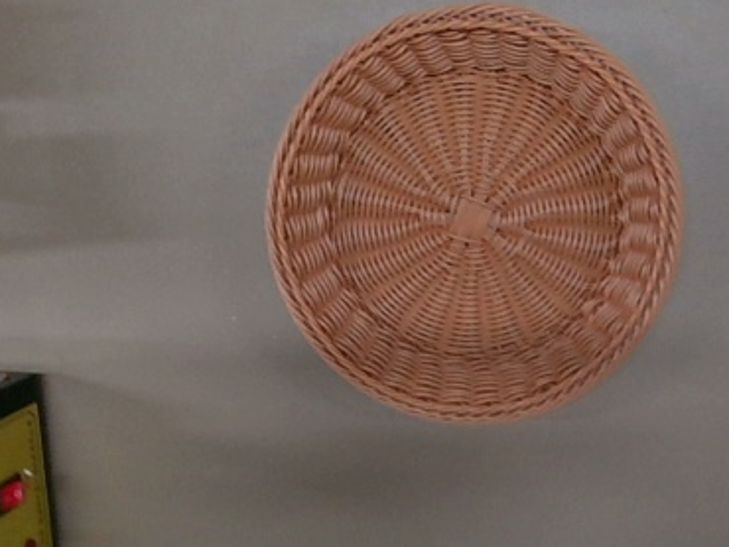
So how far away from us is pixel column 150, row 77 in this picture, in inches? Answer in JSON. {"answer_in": 24.5}
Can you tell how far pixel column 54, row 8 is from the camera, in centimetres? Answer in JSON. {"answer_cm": 62.8}
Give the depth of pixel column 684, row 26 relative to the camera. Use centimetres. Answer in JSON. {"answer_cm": 54.4}
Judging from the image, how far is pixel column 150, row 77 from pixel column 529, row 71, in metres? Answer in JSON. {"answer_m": 0.290}
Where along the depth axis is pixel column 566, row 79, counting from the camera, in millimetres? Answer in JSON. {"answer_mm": 531}
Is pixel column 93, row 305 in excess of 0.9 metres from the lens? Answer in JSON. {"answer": false}
